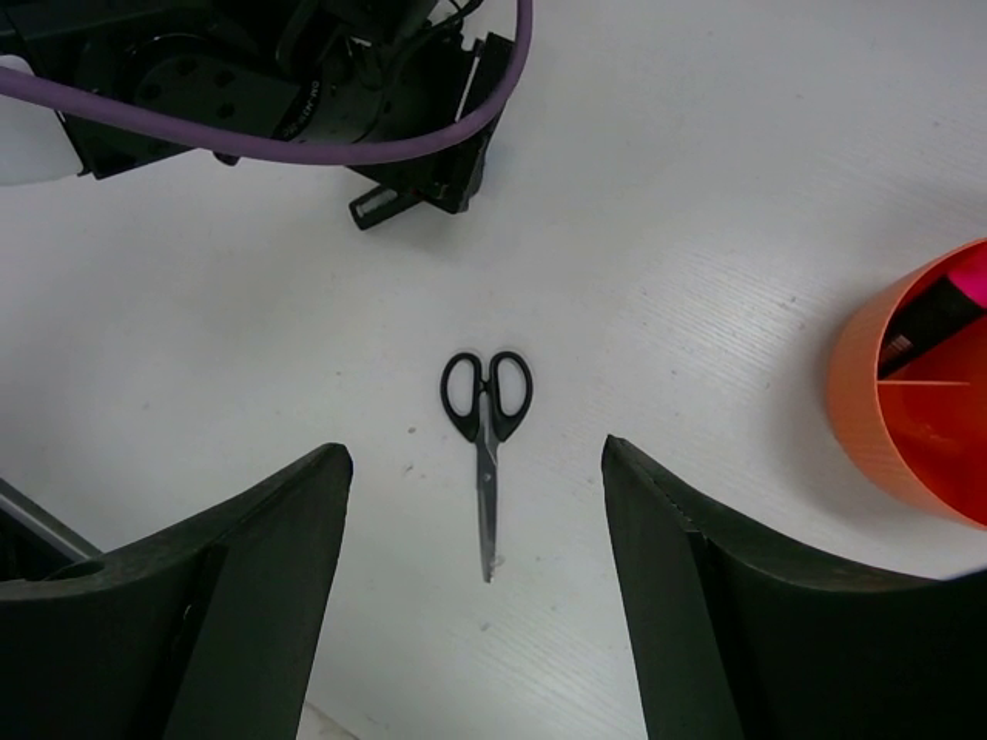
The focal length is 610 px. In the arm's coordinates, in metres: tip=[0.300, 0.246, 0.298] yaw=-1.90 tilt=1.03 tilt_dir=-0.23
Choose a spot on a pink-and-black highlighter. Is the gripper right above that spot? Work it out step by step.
Pink-and-black highlighter: at (950, 304)
Spot straight below the gripper: (562, 461)
Offset right in the image: about 0.205 m
Offset up in the image: about 0.073 m
Image right, in the arm's axes = (cos(yaw), sin(yaw)) = (cos(-1.90), sin(-1.90)) = (-0.323, -0.946)
Image up, in the arm's axes = (-sin(yaw), cos(yaw)) = (0.946, -0.323)
Move = offset right * image right + offset up * image up = 0.205 * (-0.323, -0.946) + 0.073 * (0.946, -0.323) = (0.003, -0.218) m
Target = tip + move = (0.300, 0.246) + (0.003, -0.218) = (0.303, 0.028) m
Length of the move = sqrt(0.003^2 + (-0.218)^2) = 0.218 m
Lined up (within 0.02 m)? 0.218 >= 0.02, so no
